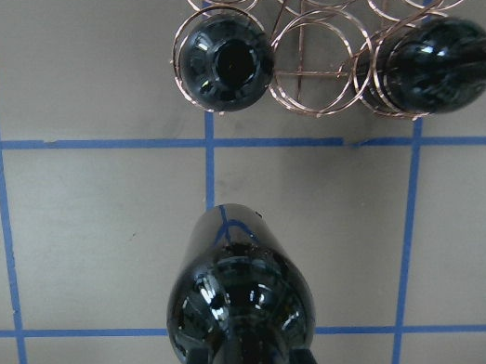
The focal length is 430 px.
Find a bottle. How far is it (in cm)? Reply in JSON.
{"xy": [439, 65], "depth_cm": 31.1}
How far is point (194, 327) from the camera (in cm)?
18.5
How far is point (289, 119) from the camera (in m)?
0.491
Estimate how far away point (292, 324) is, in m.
0.184
